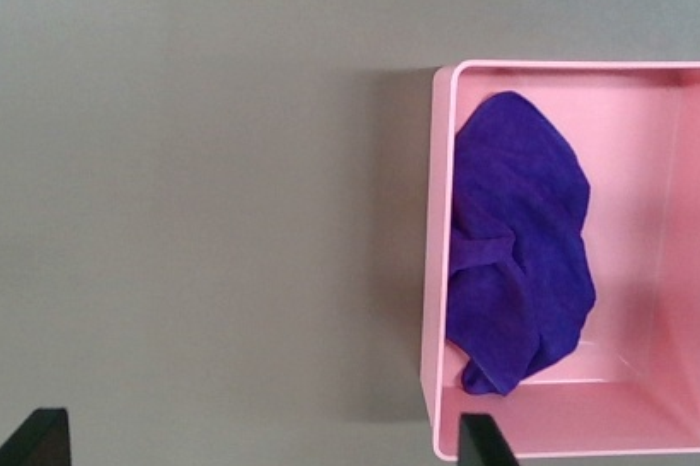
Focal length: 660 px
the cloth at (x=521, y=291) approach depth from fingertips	39.6 centimeters
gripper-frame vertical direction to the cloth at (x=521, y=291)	down
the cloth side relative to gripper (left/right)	right
